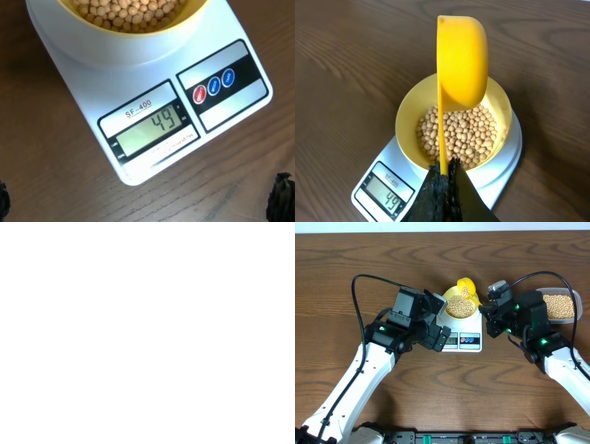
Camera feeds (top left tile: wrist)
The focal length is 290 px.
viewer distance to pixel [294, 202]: 3.6 in
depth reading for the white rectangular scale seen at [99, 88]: 8.9 in
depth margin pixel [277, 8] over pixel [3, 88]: 1.5 in
